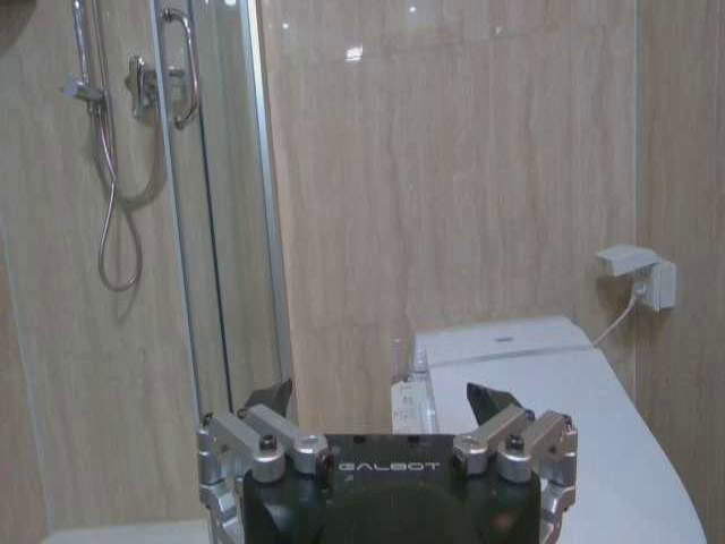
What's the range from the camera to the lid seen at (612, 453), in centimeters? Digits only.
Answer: 60.6
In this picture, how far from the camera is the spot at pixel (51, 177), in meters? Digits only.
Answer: 1.141
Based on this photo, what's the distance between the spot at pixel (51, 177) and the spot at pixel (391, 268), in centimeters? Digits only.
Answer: 107.4
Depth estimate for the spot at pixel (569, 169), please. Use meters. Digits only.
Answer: 1.085
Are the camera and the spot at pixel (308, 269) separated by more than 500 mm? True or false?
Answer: True.
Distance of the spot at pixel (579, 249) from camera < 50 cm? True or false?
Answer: False.
